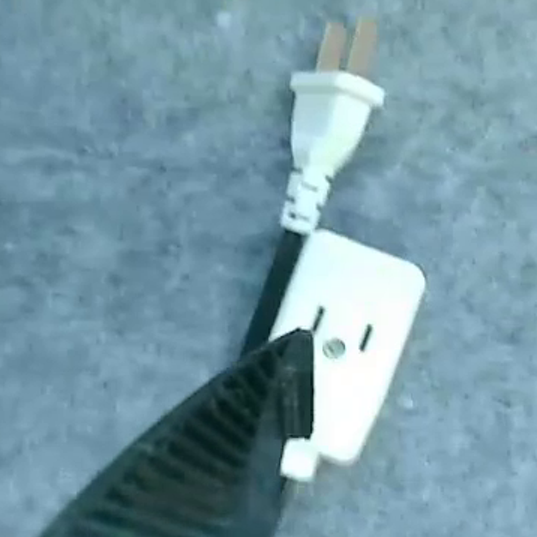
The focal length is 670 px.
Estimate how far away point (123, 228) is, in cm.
17.4
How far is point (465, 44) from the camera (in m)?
0.179
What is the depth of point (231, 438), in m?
0.098
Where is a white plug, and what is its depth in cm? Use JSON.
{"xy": [354, 293], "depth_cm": 15.7}
